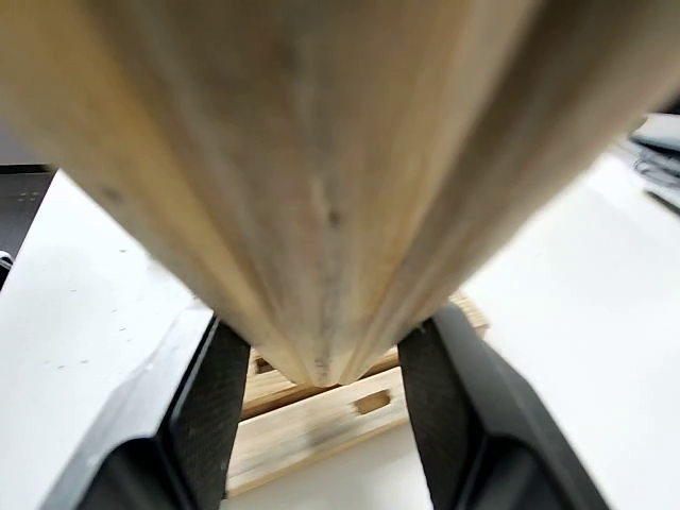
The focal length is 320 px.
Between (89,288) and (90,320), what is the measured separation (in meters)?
0.036

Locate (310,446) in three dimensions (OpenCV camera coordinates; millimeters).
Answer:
(-14, 102, 191)

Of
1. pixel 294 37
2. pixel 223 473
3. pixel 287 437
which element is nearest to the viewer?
pixel 294 37

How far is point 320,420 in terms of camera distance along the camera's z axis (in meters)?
0.200

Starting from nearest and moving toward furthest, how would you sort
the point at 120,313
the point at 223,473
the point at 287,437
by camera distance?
the point at 223,473 < the point at 287,437 < the point at 120,313

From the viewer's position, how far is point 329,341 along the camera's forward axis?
0.075 metres

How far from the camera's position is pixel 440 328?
0.229 feet

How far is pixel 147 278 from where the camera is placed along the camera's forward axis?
0.290 meters

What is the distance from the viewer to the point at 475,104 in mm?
38

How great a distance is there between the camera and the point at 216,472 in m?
0.069

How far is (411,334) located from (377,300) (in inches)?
0.85

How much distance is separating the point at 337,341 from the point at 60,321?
0.280m

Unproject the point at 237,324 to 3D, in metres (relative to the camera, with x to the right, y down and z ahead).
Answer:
(-0.021, 0.011, 0.071)

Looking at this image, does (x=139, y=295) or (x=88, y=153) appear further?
(x=139, y=295)

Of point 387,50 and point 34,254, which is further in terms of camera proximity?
point 34,254

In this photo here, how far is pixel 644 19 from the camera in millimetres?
33

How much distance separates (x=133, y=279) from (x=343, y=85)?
31.1 cm

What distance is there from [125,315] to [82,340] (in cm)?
3.3

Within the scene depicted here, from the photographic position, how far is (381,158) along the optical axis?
40 mm

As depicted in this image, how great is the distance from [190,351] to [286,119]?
4.9cm

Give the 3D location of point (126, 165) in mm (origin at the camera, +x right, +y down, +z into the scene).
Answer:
(-26, -13, 40)

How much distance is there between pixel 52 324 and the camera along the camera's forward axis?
25.0 cm

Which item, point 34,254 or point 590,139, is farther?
point 34,254
